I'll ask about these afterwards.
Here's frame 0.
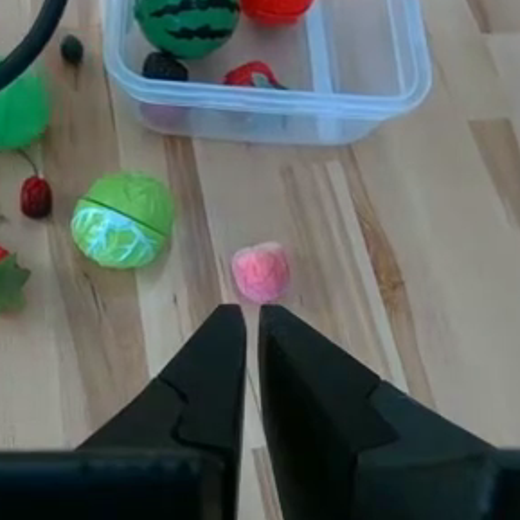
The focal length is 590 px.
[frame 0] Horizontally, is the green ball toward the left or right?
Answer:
Left.
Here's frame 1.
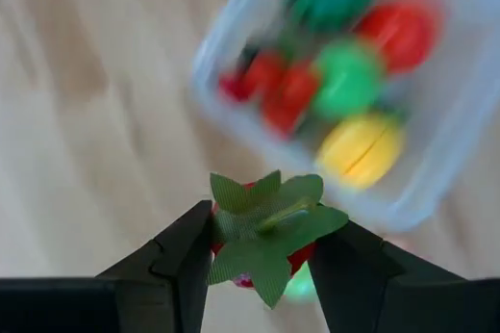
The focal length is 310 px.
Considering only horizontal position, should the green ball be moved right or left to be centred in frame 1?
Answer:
Left.
